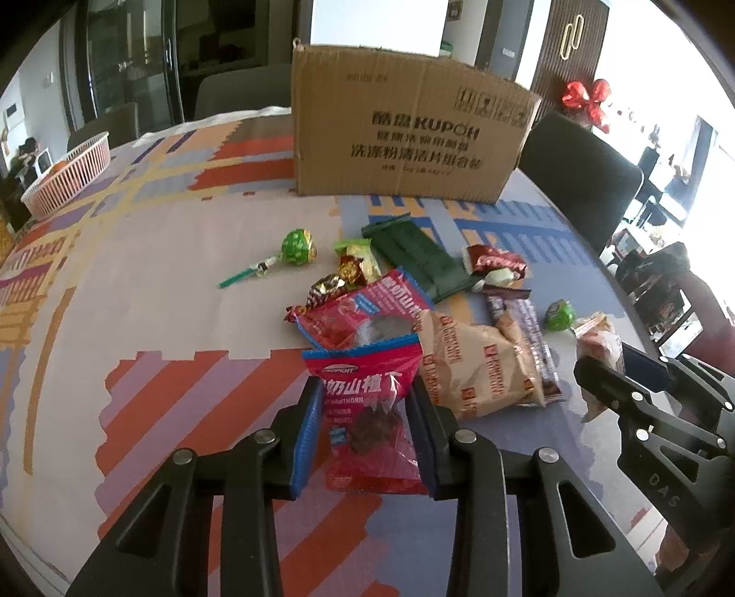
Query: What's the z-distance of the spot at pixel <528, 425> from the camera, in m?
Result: 0.147 m
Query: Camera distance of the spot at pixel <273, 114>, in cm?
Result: 47.6 cm
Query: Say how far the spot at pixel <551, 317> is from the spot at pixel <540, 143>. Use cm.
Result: 72.1 cm
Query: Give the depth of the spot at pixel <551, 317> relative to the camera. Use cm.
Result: 18.5 cm
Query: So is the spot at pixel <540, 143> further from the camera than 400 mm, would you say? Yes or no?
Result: yes
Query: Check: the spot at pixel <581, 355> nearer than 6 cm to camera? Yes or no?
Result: no
